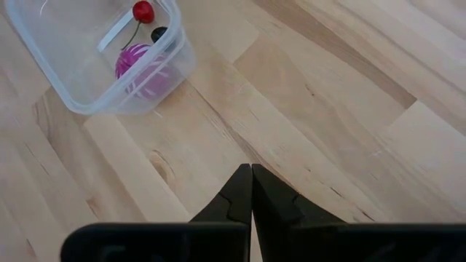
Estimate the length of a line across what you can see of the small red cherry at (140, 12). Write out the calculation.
True span ≈ 2.4 cm
Endpoints: (132, 12), (153, 12)
Apparent span = 153 - 132 = 21 px
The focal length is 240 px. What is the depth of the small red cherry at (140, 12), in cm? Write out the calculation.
Depth = focal length * true span / apparent span = 240 * 2.4 / 21 = 27.4 cm
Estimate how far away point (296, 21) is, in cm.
24.8
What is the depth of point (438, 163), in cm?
20.2
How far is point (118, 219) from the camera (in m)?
0.265
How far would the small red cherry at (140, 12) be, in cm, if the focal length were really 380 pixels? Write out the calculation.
Depth = focal length * true span / apparent span = 380 * 2.4 / 21 = 43.4 cm
